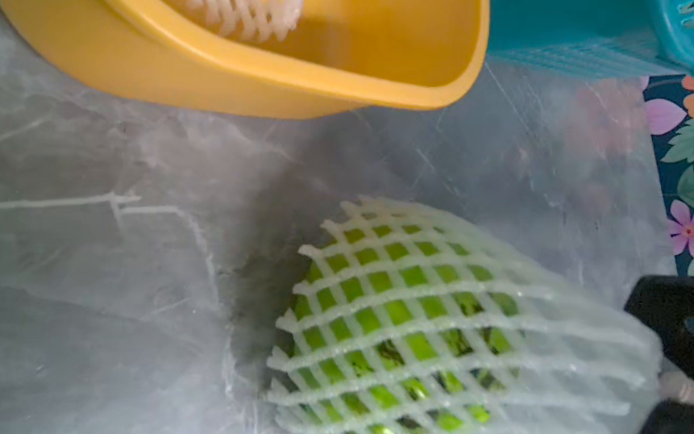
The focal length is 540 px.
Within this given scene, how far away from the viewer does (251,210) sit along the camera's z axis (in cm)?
18.9

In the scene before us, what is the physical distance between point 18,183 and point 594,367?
15.4cm

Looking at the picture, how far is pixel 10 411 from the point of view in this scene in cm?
12.7

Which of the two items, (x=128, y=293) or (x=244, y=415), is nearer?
(x=128, y=293)

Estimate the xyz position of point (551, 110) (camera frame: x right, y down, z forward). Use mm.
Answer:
(144, -73, 404)

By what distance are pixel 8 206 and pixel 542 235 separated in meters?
0.321

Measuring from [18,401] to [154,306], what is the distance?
0.042 metres

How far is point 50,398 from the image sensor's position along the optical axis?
13.4cm

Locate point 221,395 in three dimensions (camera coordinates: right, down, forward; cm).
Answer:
(-4.1, 5.3, 17.3)

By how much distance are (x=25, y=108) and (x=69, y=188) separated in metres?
0.023

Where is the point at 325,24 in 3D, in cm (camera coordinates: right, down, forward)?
(-1.0, -7.3, 21.5)

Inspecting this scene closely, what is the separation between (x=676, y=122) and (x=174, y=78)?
65.0 centimetres

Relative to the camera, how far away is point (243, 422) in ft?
0.584

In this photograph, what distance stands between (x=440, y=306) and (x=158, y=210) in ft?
0.288

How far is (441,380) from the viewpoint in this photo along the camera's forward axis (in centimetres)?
15.2

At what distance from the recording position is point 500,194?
333 mm

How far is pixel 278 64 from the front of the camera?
116mm

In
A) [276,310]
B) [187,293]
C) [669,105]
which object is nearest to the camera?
[187,293]

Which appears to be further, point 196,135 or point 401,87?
point 196,135

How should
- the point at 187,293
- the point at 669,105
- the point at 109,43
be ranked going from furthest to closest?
the point at 669,105
the point at 187,293
the point at 109,43

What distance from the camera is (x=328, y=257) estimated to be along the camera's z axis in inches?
7.05

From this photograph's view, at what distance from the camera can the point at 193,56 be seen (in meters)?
0.104

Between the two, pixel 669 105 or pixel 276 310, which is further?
pixel 669 105
